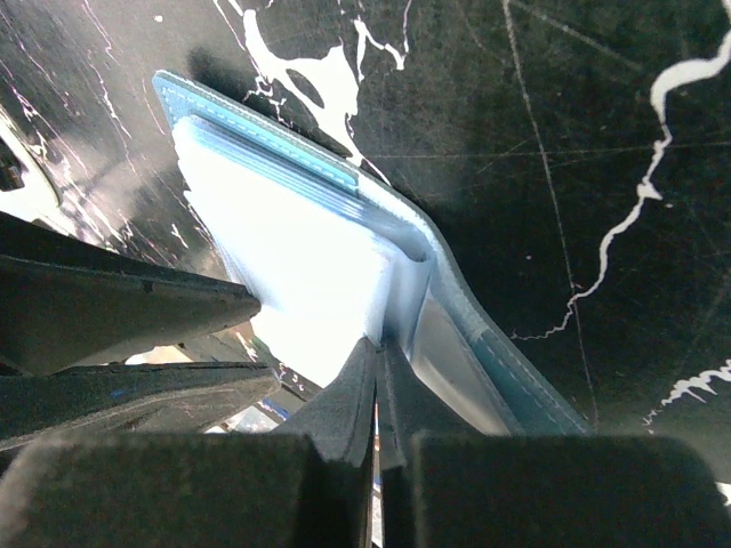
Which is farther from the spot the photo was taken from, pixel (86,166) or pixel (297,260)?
Pixel (86,166)
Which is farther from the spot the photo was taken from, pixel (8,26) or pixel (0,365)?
Pixel (8,26)
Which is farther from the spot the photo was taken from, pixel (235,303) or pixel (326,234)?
Pixel (235,303)
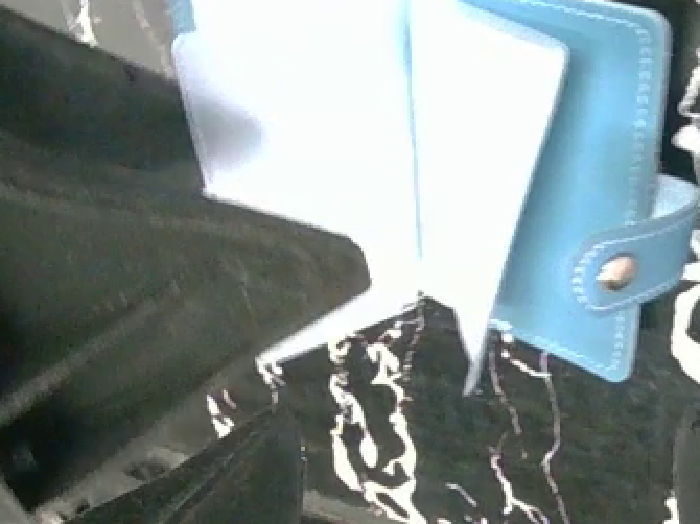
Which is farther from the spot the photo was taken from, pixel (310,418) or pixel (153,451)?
Pixel (153,451)
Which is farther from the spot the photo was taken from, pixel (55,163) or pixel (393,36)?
Pixel (393,36)
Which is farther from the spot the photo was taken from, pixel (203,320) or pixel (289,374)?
Pixel (289,374)
